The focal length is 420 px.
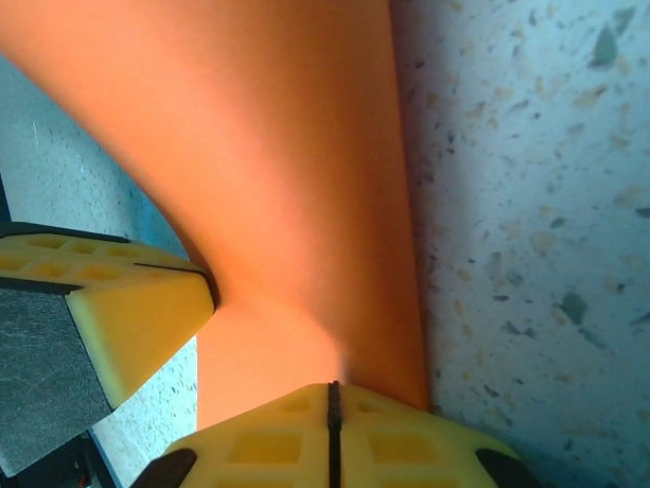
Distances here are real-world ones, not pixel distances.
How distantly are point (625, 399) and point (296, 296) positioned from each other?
61mm

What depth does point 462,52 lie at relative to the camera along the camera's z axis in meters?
0.059

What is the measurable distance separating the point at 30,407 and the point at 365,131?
4.27 inches

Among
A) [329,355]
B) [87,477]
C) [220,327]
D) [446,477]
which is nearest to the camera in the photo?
[446,477]

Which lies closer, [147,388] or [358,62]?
[358,62]

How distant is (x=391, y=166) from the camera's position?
0.068 m

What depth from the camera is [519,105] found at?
0.055 m

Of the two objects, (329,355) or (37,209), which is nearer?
(329,355)

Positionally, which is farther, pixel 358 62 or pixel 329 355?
pixel 329 355

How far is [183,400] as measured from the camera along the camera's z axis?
18.3cm

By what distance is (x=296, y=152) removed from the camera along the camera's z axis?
74 millimetres

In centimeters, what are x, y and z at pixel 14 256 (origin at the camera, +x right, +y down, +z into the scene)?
(-8.5, 0.3, 11.4)

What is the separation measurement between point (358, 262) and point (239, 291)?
54mm

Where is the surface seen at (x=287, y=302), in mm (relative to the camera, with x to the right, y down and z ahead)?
(-9, 14, 98)

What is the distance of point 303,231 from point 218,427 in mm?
38

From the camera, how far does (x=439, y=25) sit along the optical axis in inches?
2.38

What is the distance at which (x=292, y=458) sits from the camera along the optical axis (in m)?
0.068

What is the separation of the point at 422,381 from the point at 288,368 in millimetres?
43

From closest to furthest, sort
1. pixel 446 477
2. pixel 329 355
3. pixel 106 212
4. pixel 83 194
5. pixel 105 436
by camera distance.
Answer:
pixel 446 477, pixel 329 355, pixel 106 212, pixel 83 194, pixel 105 436

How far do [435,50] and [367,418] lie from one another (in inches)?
2.38

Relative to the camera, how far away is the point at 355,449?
2.43 inches

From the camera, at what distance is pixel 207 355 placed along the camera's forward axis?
0.149 m

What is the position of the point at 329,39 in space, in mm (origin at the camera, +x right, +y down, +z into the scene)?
(1, -31, 64)
